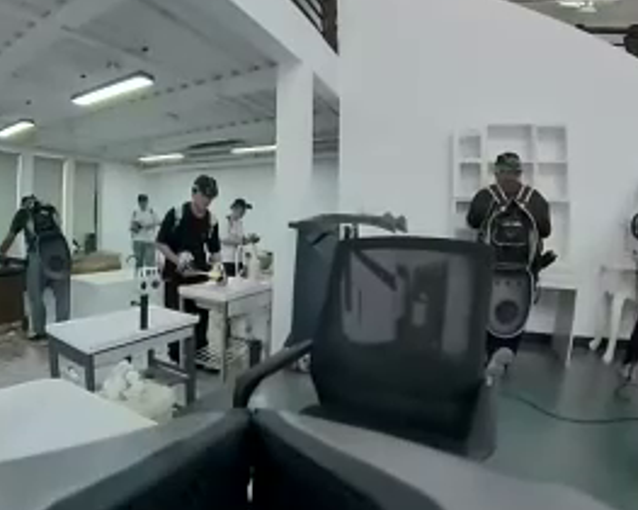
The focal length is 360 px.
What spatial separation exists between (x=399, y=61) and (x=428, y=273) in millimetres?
3225

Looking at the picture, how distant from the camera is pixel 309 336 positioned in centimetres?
259.6

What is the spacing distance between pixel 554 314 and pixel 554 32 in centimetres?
264.0

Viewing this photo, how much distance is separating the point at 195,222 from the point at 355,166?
179.4cm

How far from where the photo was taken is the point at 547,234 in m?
2.569

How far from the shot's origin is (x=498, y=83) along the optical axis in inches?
124.64

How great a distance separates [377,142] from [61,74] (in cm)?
355.8

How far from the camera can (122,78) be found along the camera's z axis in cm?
291.5

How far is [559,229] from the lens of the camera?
120.54 inches

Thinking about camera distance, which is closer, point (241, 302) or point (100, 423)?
point (100, 423)

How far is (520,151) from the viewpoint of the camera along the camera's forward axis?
123.07 inches

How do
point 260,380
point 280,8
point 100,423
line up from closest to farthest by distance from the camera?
point 100,423 → point 260,380 → point 280,8

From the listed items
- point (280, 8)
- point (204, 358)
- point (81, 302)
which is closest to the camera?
point (280, 8)

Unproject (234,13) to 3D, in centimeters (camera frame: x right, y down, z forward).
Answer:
(-52.1, -162.1, 211.1)

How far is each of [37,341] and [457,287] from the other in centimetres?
414.6

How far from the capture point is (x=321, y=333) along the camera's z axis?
1.149 meters

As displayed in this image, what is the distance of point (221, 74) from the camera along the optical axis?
3717mm

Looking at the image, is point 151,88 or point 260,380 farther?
point 151,88

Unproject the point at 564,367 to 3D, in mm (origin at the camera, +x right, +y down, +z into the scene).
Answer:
(2038, 930, 2789)

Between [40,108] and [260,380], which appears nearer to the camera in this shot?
[260,380]

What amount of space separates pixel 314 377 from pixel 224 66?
353.3 centimetres

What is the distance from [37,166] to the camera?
5.670 m

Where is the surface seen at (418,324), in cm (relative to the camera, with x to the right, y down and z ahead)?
(28.4, 19.6, 104.3)
